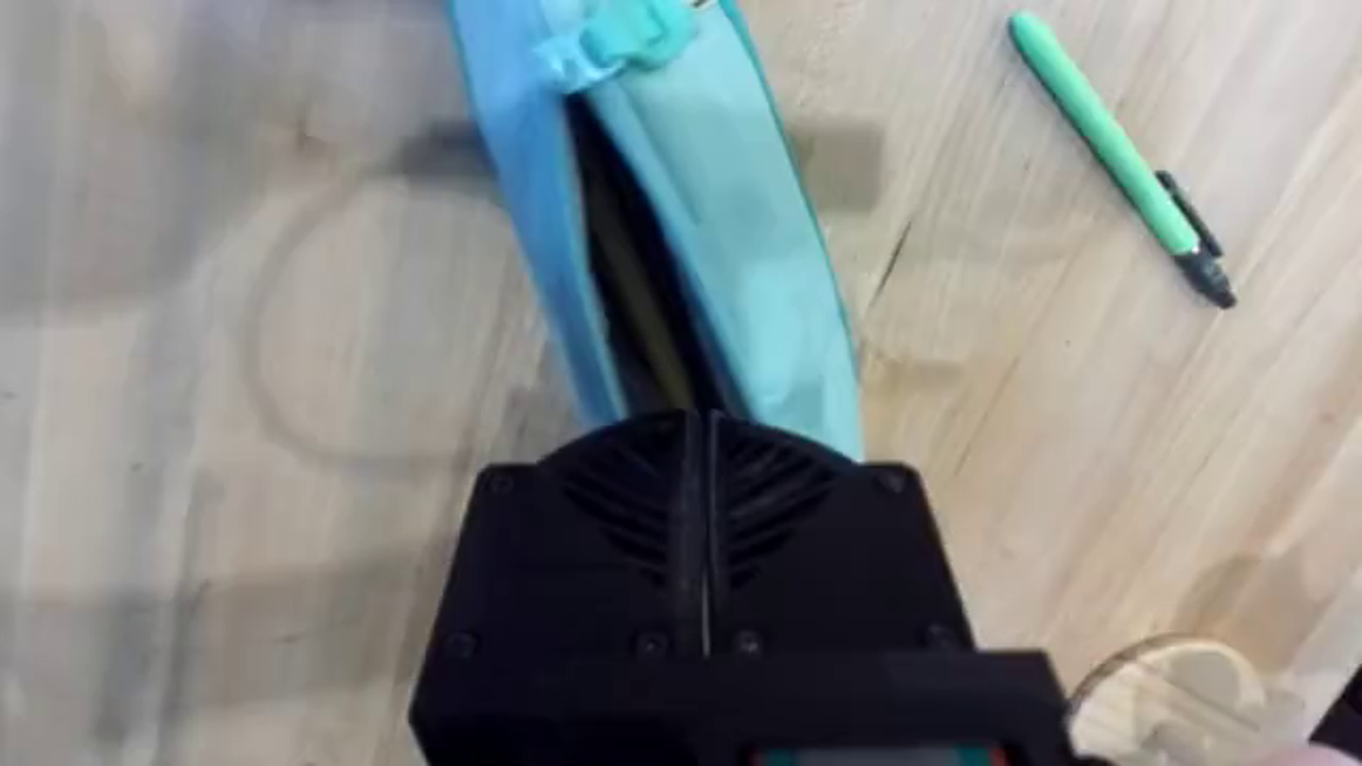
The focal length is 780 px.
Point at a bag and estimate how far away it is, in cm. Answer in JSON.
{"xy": [660, 211], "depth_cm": 19.2}
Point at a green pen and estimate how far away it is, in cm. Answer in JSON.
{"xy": [1152, 190], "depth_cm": 28.6}
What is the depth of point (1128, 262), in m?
0.30
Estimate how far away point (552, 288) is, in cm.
19.9
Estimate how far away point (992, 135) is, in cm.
28.2
